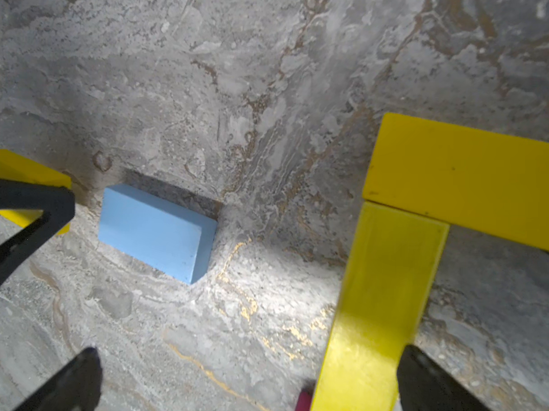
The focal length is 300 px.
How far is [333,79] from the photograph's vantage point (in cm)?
12.7

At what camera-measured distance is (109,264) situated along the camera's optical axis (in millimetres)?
173

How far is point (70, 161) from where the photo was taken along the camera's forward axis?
17.3cm

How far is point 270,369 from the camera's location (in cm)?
15.2

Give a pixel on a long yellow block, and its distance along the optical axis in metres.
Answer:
[378,321], 0.120 metres

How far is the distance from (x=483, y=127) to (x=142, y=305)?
0.591ft

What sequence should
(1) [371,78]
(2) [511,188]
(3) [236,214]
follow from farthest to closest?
1. (3) [236,214]
2. (1) [371,78]
3. (2) [511,188]

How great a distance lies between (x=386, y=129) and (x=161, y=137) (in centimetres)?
10.9

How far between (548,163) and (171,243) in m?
0.14

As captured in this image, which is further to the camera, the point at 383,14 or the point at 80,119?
the point at 80,119

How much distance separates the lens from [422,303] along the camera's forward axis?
11.5 centimetres

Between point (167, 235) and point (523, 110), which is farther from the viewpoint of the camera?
point (167, 235)

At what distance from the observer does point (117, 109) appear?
0.524ft

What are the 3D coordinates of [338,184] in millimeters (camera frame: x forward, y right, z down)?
(131, 27, -9)

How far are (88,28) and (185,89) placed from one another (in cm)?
7.1

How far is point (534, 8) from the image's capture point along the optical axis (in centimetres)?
10.7

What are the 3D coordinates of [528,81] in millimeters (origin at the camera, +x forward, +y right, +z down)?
(109, 87, -40)

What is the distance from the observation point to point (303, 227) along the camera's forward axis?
0.454 ft
